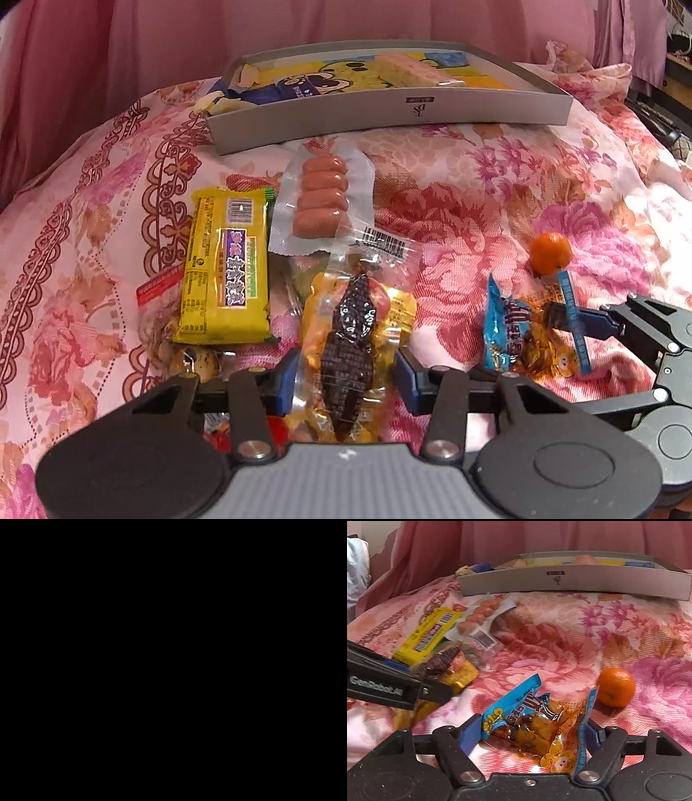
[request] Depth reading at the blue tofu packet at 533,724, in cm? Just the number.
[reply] 12.6
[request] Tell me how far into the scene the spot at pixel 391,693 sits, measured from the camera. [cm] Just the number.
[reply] 10.4
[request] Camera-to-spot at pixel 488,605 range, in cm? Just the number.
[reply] 25.9
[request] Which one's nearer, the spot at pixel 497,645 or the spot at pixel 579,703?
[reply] spot at pixel 579,703
